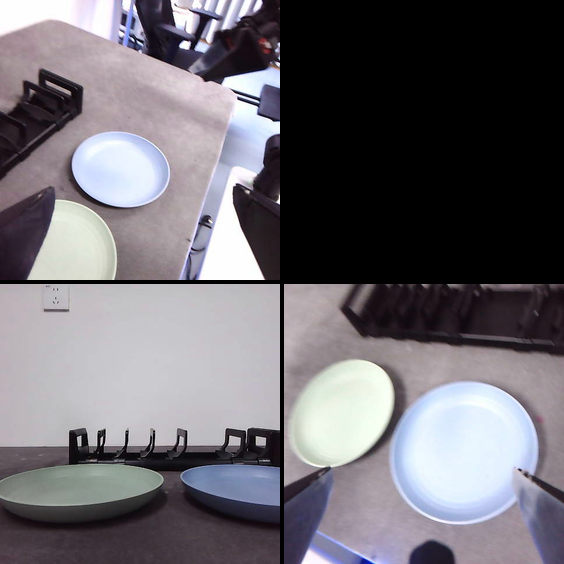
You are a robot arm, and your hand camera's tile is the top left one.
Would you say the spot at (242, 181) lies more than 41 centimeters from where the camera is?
yes
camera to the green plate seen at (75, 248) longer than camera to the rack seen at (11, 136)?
no
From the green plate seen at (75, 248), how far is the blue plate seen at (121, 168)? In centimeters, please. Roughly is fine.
approx 19 centimeters
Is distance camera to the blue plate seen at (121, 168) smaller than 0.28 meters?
no
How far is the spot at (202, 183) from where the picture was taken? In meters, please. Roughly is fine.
The spot at (202, 183) sits about 0.57 meters away.
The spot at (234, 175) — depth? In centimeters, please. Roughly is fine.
Estimated at 61 centimeters.
